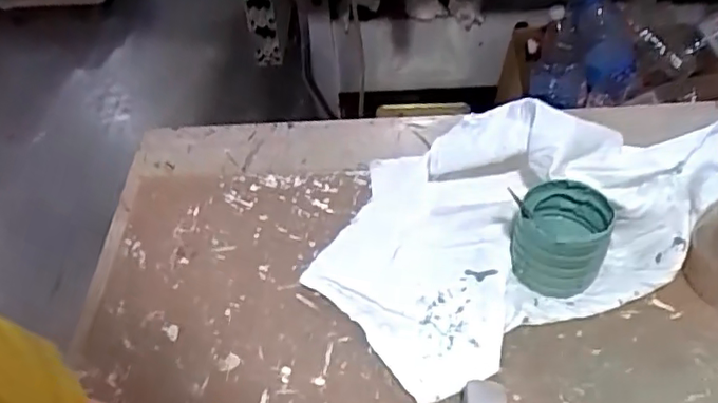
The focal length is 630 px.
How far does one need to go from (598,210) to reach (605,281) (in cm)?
5.4

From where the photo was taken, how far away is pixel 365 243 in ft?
1.692

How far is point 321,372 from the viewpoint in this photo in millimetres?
444

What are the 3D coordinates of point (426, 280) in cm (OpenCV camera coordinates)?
(5.2, 6.1, 48.6)

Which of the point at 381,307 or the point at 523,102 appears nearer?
the point at 381,307

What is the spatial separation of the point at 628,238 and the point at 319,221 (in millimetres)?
252

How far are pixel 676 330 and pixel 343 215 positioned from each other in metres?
0.273

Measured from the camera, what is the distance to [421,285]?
0.484m

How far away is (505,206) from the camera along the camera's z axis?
518 mm

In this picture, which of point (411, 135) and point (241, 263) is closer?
point (241, 263)

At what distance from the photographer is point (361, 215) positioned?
0.535m

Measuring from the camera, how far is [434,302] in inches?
18.70

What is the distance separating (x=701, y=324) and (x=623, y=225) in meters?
0.087

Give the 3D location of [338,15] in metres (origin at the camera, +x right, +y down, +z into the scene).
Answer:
(-0.055, -0.502, 1.698)

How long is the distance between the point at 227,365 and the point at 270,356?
0.105 ft

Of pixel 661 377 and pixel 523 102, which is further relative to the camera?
pixel 523 102

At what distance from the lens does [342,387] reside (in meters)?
0.436

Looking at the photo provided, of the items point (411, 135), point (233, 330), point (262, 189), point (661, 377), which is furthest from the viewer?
point (411, 135)

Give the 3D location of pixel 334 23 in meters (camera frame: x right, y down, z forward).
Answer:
(-0.066, -0.473, 1.676)

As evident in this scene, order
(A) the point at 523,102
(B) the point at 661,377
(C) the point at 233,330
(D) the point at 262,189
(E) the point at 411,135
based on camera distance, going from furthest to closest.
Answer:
(E) the point at 411,135, (D) the point at 262,189, (A) the point at 523,102, (C) the point at 233,330, (B) the point at 661,377

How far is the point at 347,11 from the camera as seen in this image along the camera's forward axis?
1.612 metres

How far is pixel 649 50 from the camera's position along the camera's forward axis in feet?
4.407

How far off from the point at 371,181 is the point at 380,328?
0.523ft
